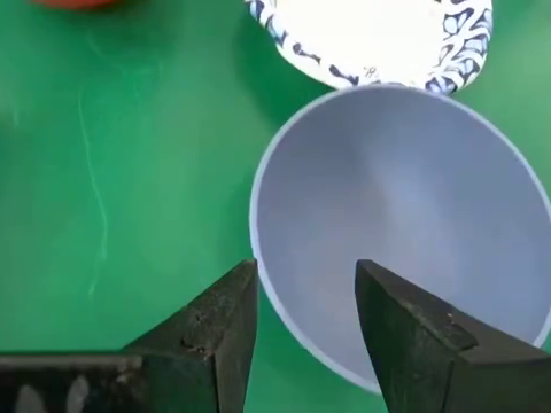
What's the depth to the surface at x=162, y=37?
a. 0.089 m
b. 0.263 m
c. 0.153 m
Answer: b.
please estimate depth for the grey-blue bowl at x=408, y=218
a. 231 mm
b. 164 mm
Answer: a.
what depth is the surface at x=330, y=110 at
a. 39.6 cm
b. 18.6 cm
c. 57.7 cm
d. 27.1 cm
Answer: b.
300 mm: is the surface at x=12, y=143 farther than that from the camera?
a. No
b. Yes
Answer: a.
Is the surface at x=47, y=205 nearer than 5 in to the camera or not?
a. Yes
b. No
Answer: b.
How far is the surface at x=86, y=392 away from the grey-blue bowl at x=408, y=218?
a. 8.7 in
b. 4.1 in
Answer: a.
